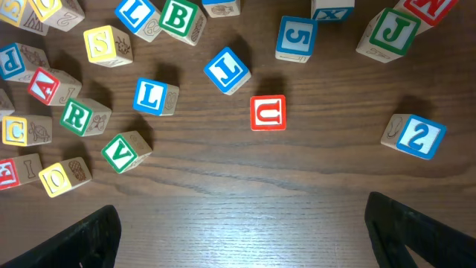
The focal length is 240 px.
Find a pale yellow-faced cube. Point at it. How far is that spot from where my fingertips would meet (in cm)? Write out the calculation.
Where the fingertips would meet: at (234, 221), depth ≈ 9.5 cm
Pale yellow-faced cube: at (106, 40), depth ≈ 22.6 cm
Ahead = object depth - fingertip depth = 22.6 - 9.5 = 13.1 cm
Right of the fingertips ≈ -12.1 cm
Down from the fingertips ≈ -12.2 cm
Distance = √(ahead² + right² + down²) = √(13.1² + (-12.1)² + (-12.2)²) = 21.6 cm
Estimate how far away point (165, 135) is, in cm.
25.7
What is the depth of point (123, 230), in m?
0.275
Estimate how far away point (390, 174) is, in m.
0.227
